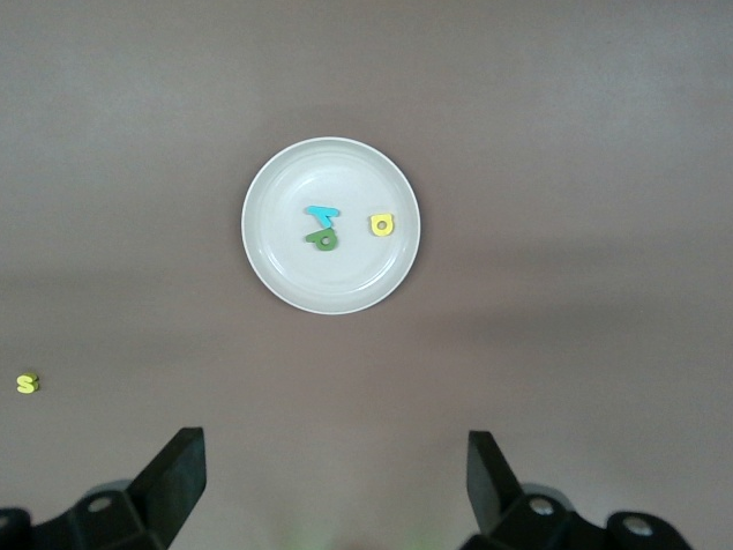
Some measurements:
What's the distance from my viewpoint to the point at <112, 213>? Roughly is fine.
51 cm.
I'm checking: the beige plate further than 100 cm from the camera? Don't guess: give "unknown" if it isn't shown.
No.
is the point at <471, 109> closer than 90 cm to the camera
Yes.
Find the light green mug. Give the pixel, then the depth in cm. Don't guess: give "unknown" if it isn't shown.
unknown
